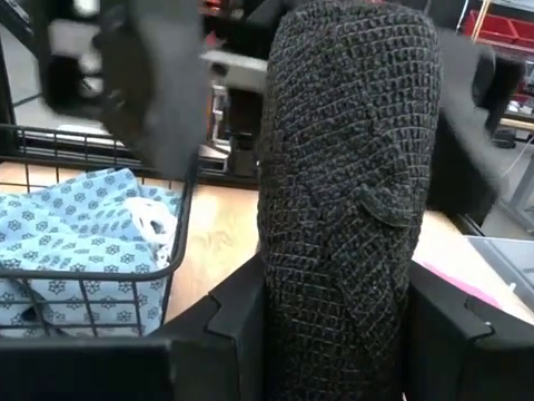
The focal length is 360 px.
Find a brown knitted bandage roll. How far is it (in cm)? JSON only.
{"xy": [349, 113], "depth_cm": 7.3}
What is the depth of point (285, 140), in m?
0.08
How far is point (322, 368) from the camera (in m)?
0.08
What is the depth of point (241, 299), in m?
0.07
